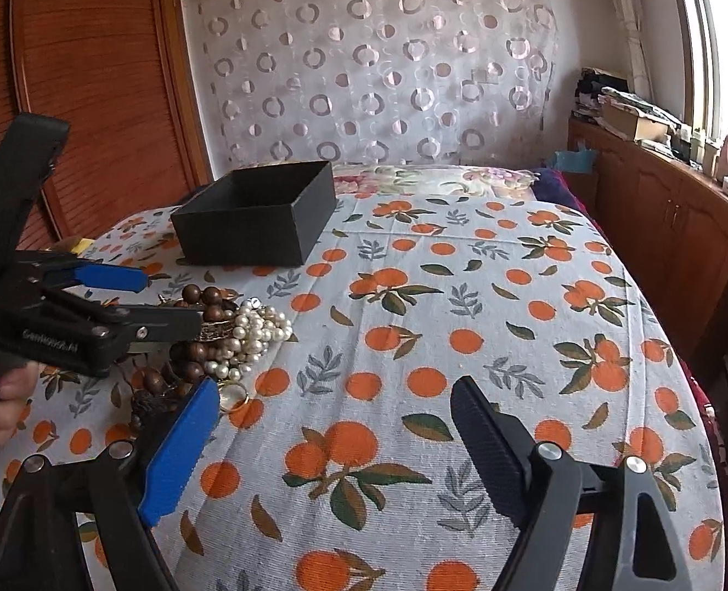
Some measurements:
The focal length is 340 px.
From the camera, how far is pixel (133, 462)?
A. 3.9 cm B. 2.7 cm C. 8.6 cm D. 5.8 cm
D.
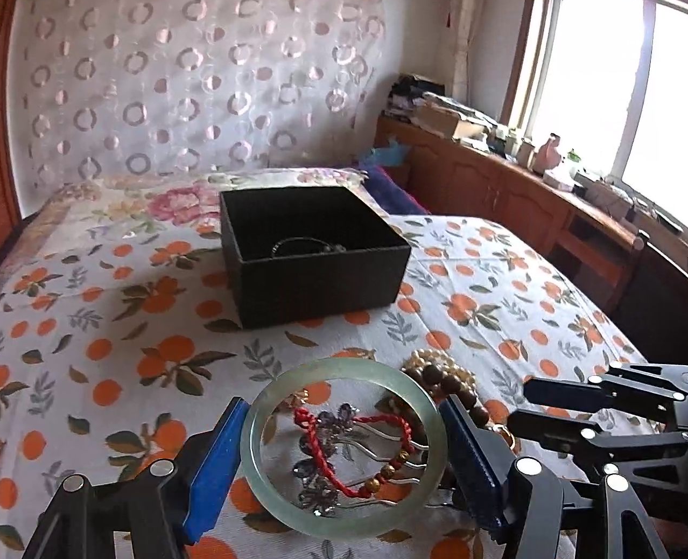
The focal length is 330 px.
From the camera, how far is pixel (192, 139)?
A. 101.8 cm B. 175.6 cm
B.
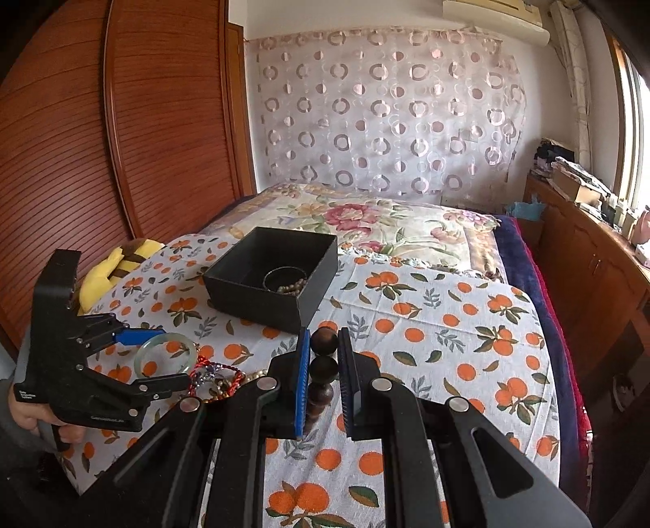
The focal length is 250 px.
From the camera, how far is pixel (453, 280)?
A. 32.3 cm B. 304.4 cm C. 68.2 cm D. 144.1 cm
A.
